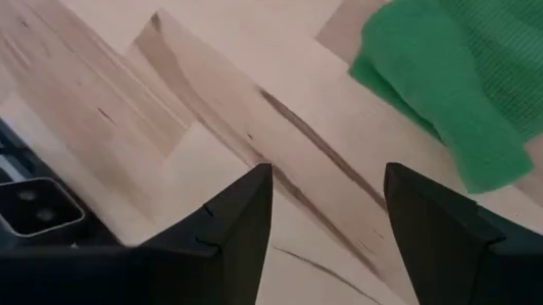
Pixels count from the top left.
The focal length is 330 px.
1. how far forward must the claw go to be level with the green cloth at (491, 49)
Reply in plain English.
Counting only the direction the gripper points, the green cloth at (491, 49) is ahead of the jaw tips by 0.095 metres.
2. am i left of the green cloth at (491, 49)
yes
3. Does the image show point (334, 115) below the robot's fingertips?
No.
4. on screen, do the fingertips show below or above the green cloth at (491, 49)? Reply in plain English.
In the camera image, the fingertips are below the green cloth at (491, 49).
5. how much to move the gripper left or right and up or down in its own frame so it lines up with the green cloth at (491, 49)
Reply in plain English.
The alignment correction needed for the green cloth at (491, 49) in the gripper's own frame is 0.097 metres right and 0.028 metres up.
